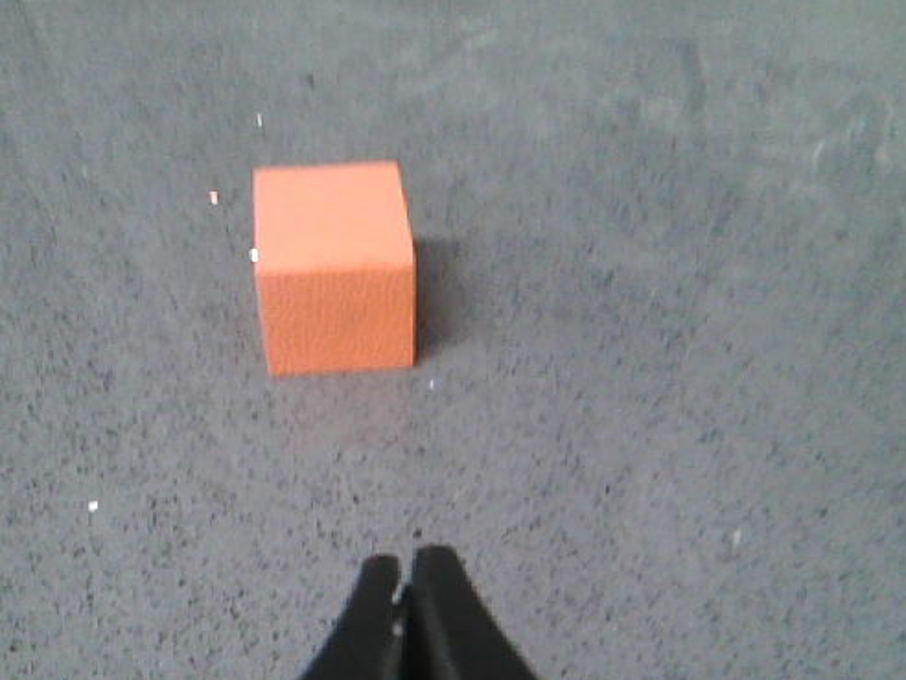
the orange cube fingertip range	22.9 cm
